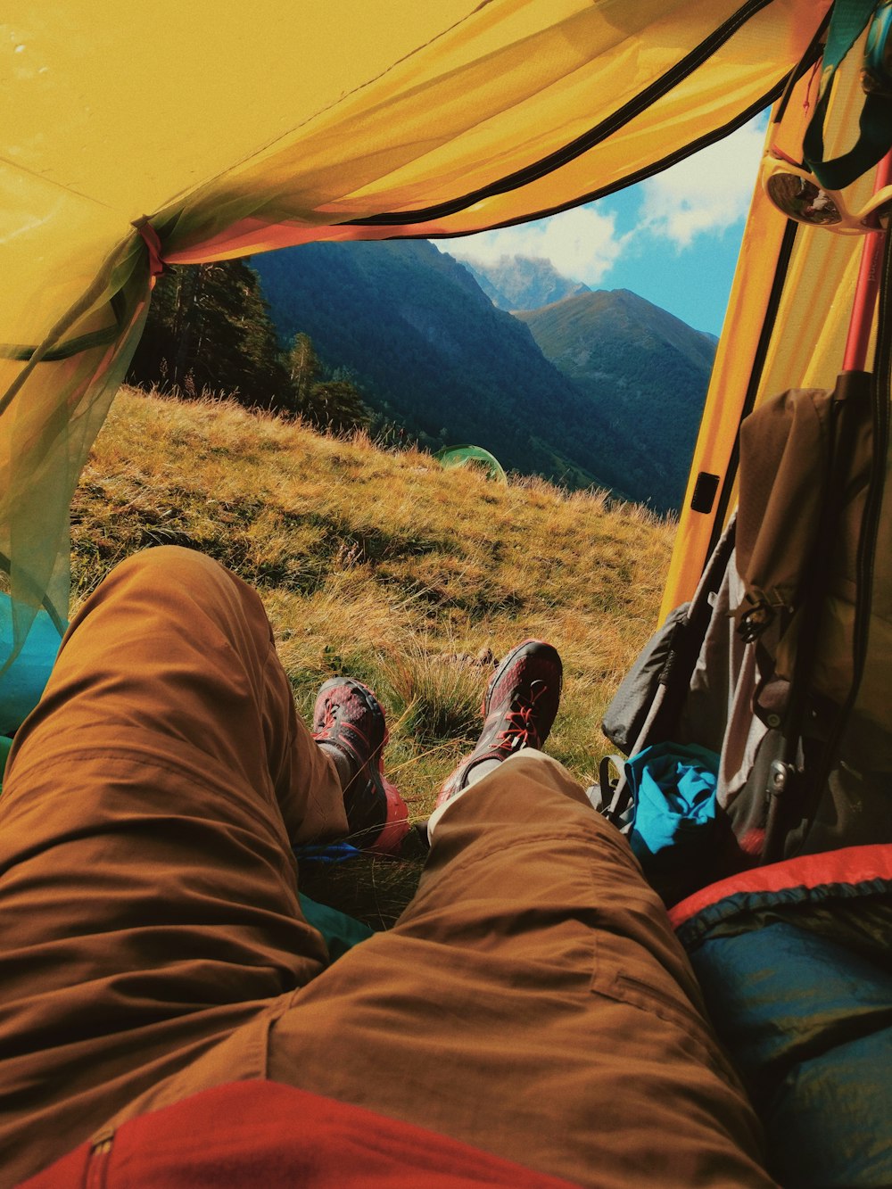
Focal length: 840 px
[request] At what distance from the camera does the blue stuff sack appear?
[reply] Around 88.4 cm
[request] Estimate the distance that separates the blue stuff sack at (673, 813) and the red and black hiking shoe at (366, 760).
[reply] Around 36.5 cm
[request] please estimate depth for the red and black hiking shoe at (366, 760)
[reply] Around 102.1 cm
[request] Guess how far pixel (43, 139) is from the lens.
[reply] Around 79.8 cm
